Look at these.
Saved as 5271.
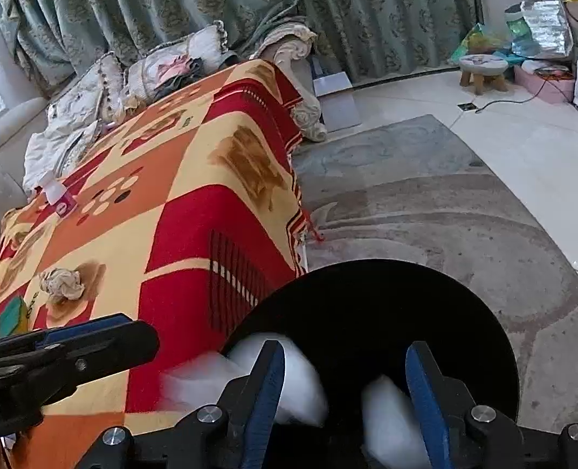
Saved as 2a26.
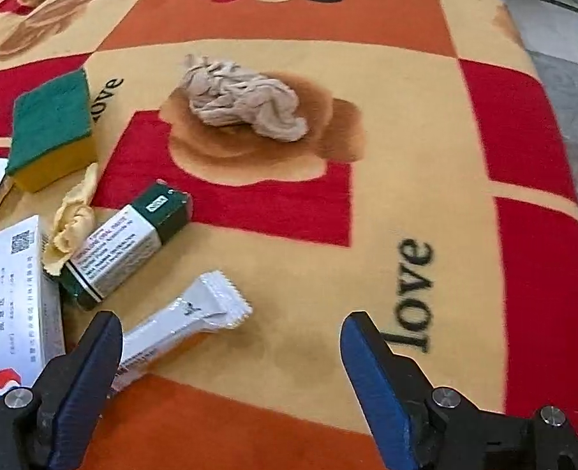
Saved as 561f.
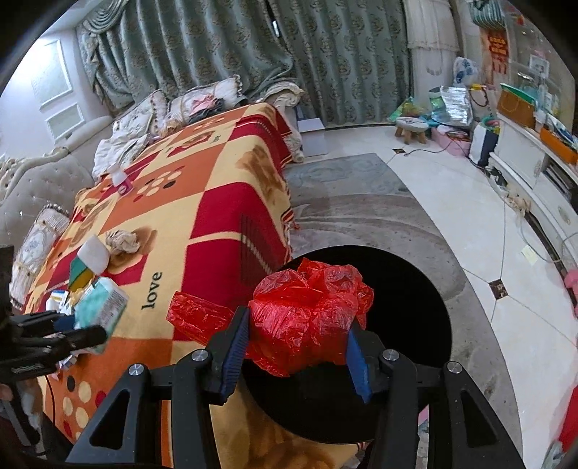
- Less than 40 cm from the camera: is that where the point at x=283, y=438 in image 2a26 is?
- Yes.
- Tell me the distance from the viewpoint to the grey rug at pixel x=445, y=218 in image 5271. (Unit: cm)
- 86.2 cm.
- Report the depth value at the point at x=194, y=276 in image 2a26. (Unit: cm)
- 18.8 cm, roughly.
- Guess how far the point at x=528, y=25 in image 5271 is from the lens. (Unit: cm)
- Around 111.9 cm.
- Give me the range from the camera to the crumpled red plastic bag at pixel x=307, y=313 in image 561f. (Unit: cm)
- 9.9 cm.
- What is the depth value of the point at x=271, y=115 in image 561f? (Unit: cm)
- It's 77.9 cm away.
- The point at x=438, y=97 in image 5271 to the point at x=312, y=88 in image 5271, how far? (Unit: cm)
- Close to 63.3 cm.
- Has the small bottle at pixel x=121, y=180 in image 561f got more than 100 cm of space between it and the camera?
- No.
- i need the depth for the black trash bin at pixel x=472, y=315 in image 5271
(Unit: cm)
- Estimated at 18.6 cm.
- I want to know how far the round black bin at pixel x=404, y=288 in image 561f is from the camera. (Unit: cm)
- It's about 21.5 cm away.
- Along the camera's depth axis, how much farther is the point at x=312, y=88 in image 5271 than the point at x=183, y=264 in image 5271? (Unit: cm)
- Around 115.8 cm, I think.
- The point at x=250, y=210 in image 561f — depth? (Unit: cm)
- 32.9 cm.
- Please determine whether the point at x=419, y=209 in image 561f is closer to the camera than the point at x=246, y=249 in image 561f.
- No.
